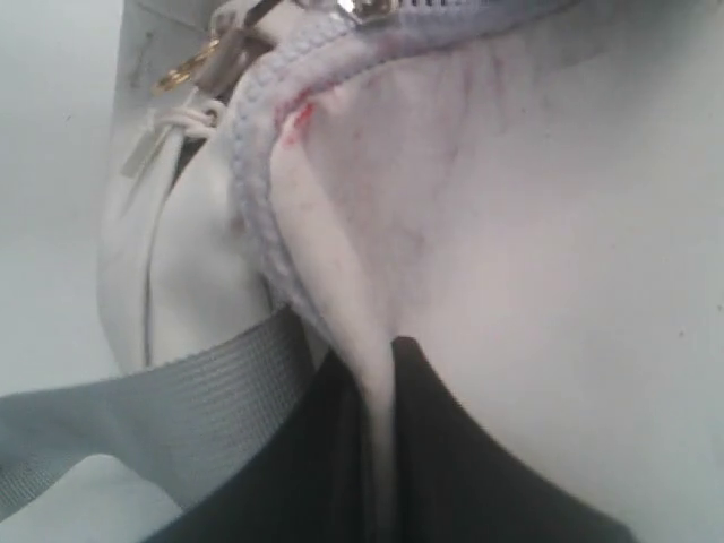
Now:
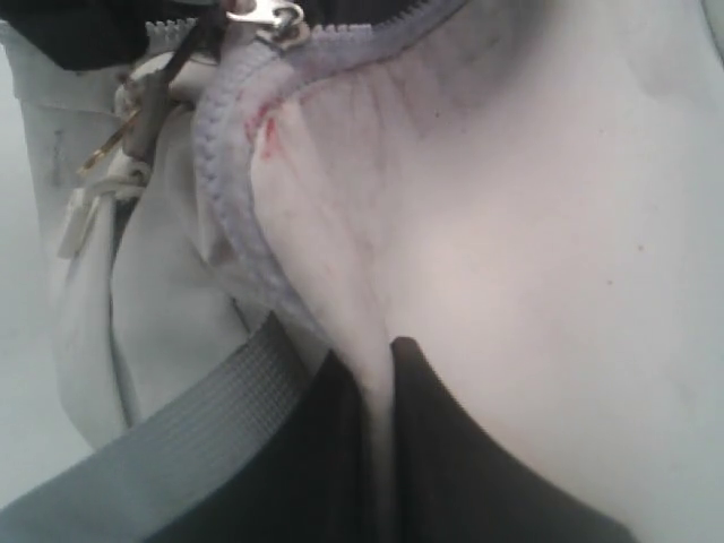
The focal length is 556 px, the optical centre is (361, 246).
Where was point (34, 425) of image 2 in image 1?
[75, 315]
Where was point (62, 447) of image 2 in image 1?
[98, 342]
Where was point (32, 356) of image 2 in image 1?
[87, 247]
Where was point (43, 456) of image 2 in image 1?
[77, 346]
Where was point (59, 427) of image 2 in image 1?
[99, 322]
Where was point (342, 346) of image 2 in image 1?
moved
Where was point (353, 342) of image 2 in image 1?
moved
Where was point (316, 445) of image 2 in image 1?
on the gripper
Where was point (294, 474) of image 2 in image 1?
on the gripper
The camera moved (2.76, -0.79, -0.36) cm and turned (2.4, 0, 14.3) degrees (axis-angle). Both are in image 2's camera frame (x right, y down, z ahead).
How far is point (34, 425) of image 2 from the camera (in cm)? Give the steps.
Match in image 1: (75, 315)
Lens distortion: small
With the camera's turn undone = (75, 315) rotated by (-2.4, 0, -14.3) degrees = (102, 408)
Disparity in x = 102 - 34 = 68 px
Pixels from centre = 102 - 361 = -259 px
Depth = (focal length × move right - pixels from centre × move ahead) / disparity = (556 × 2.76 - (-259) × (-0.36)) / 68 = (1534.56 - 93.24) / 68 = 1441.32 / 68 = 21.2 cm
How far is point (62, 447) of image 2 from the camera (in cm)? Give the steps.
Match in image 1: (98, 342)
Lens distortion: small
With the camera's turn undone = (98, 342) rotated by (-2.4, 0, -14.3) degrees = (130, 429)
Disparity in x = 130 - 62 = 68 px
Pixels from centre = 130 - 361 = -231 px
Depth = (focal length × move right - pixels from centre × move ahead) / disparity = (556 × 2.76 - (-231) × (-0.36)) / 68 = (1534.56 - 83.16) / 68 = 1451.4 / 68 = 21.3 cm
